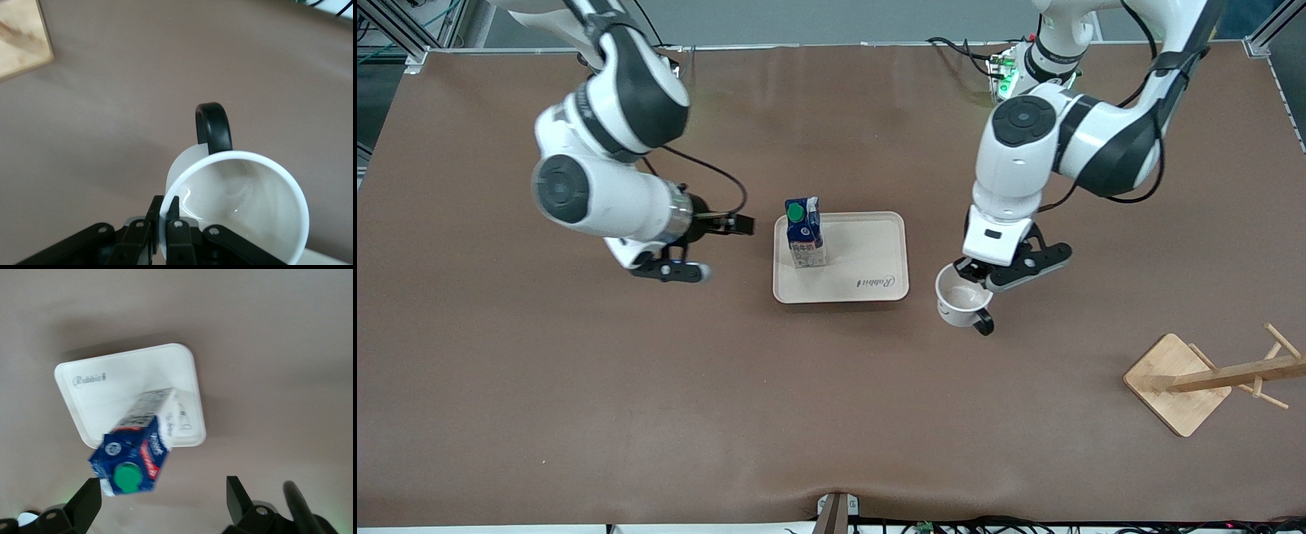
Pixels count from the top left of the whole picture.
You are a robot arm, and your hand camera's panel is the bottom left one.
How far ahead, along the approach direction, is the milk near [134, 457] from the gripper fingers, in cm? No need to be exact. That'd be 10 centimeters.
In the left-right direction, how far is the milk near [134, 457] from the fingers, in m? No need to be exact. Maybe 0.04 meters to the left.
